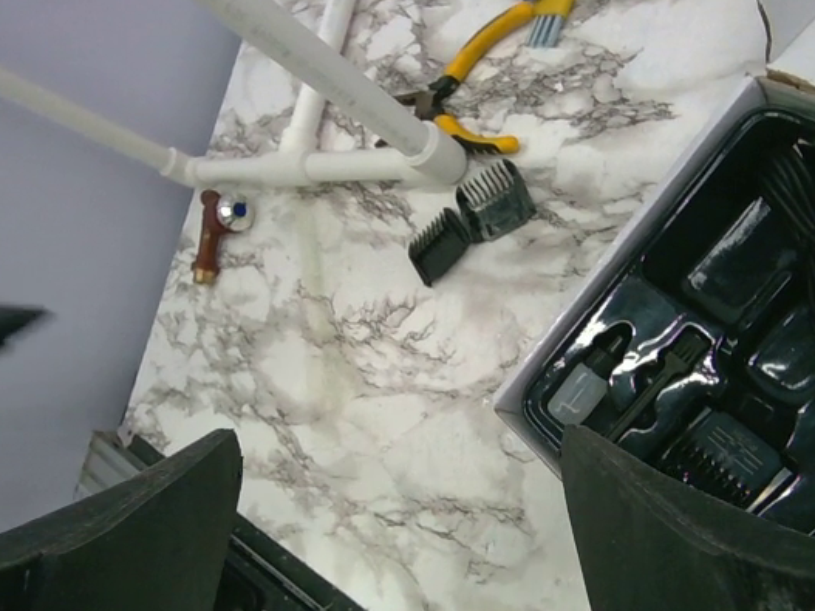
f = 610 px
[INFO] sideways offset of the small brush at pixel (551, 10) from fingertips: 0.101 m to the right
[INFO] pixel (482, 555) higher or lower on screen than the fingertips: lower
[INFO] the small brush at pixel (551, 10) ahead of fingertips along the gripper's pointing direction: 0.386 m
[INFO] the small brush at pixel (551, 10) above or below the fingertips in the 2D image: above
